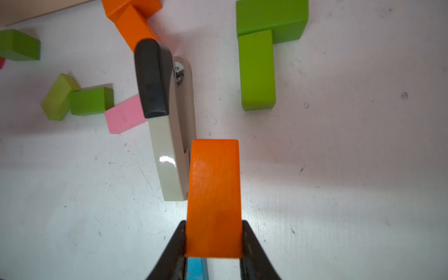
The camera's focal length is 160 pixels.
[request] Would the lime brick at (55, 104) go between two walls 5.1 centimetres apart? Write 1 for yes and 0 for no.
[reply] 1
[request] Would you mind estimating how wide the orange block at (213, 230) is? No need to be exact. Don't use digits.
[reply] three centimetres
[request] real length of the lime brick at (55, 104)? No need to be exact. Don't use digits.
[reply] seven centimetres
